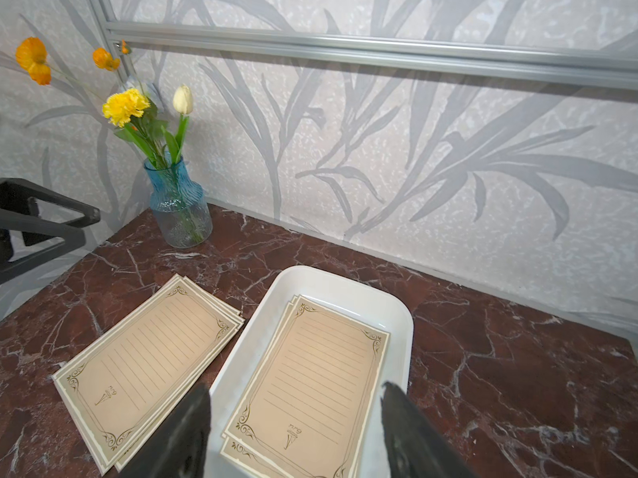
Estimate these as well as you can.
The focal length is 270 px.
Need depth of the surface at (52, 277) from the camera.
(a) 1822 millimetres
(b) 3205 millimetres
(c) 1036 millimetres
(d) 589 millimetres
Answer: d
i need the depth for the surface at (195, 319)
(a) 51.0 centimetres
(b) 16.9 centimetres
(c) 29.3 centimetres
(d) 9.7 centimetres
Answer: a
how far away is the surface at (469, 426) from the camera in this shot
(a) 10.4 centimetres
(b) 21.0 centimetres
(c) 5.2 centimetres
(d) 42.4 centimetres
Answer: d
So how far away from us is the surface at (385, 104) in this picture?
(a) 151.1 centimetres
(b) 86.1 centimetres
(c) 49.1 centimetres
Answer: c
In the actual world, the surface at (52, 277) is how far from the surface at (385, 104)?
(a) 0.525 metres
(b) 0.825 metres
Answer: b
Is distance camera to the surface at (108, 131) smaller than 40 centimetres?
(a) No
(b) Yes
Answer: a
